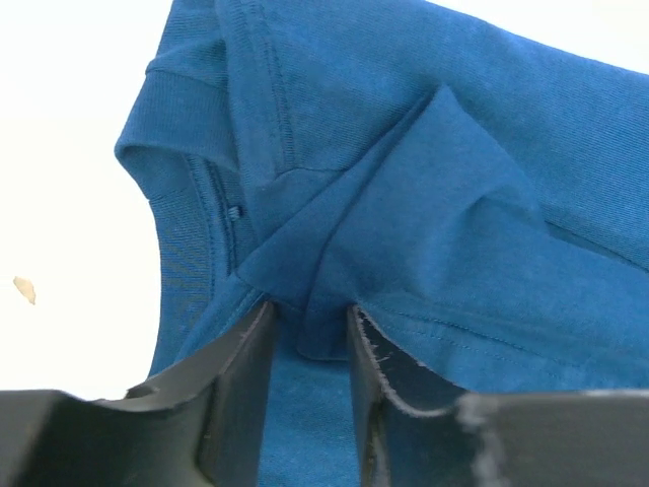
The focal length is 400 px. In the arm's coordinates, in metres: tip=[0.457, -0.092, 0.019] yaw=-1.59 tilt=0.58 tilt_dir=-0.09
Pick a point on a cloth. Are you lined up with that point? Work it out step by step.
Cloth: at (311, 315)
Going straight down, the gripper lands at: (309, 312)
Gap right in the picture ≈ 0.001 m
Gap up in the picture ≈ 0.000 m
Picture right, in the arm's axes = (cos(yaw), sin(yaw)) = (cos(-1.59), sin(-1.59)) = (-0.019, -1.000)
Picture up, in the arm's axes = (-sin(yaw), cos(yaw)) = (1.000, -0.019)
Move = gap right * picture right + gap up * picture up = 0.001 * (-0.019, -1.000) + 0.000 * (1.000, -0.019) = (0.000, -0.001) m
Target = tip + move = (0.457, -0.092) + (0.000, -0.001) = (0.457, -0.093) m
Length of the move = sqrt(0.000^2 + (-0.001)^2) = 0.001 m
Lined up (within 0.02 m)? 0.001 < 0.02, so yes
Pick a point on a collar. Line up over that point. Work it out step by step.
Collar: at (188, 203)
Going straight down, the gripper lands at: (309, 312)
Gap right in the picture ≈ -0.042 m
Gap up in the picture ≈ 0.040 m
Picture right, in the arm's axes = (cos(yaw), sin(yaw)) = (cos(-1.59), sin(-1.59)) = (-0.019, -1.000)
Picture up, in the arm's axes = (-sin(yaw), cos(yaw)) = (1.000, -0.019)
Move = gap right * picture right + gap up * picture up = -0.042 * (-0.019, -1.000) + 0.040 * (1.000, -0.019) = (0.041, 0.041) m
Target = tip + move = (0.457, -0.092) + (0.041, 0.041) = (0.498, -0.051) m
Length of the move = sqrt(0.041^2 + 0.041^2) = 0.058 m
Lined up before the move (within 0.02 m)? 0.058 >= 0.02, so no
